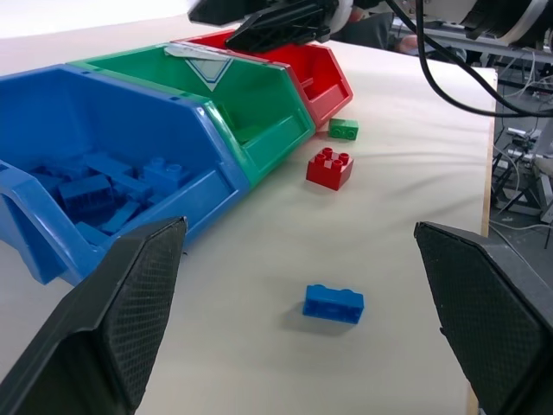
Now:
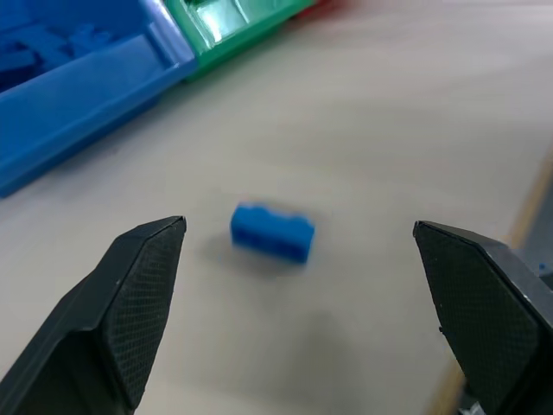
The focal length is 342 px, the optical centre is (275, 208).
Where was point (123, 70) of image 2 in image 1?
[204, 197]
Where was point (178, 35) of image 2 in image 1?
[238, 168]
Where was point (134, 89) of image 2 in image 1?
[212, 211]
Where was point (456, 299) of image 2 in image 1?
on the gripper
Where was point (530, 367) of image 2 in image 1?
on the gripper
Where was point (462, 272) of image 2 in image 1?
on the gripper
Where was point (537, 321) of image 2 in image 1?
on the gripper
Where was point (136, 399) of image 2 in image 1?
on the gripper
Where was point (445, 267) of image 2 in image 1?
on the gripper
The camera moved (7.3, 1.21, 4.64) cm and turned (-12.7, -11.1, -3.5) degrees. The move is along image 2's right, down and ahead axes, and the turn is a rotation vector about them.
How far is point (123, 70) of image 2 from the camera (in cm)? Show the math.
In image 1: (204, 197)
Lens distortion: small
Corrected for the turn = (204, 197) rotated by (12.7, 11.1, 3.5) degrees = (273, 118)
Shift in x = 273 - 123 = 150 px
Pixels from centre = 273 - 275 = -2 px
Depth = (focal length * move right - pixels from centre * move ahead) / shift = (342 * 7.3 - (-2) * 4.64) / 150 = (2496.6 - (-9.28)) / 150 = 2505.88 / 150 = 16.7 cm
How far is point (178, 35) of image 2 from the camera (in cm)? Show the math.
In image 1: (238, 168)
Lens distortion: small
Corrected for the turn = (238, 168) rotated by (12.7, 11.1, 3.5) degrees = (310, 87)
Shift in x = 310 - 178 = 132 px
Pixels from centre = 310 - 275 = 35 px
Depth = (focal length * move right - pixels from centre * move ahead) / shift = (342 * 7.3 - 35 * 4.64) / 132 = (2496.6 - 162.4) / 132 = 2334.2 / 132 = 17.7 cm
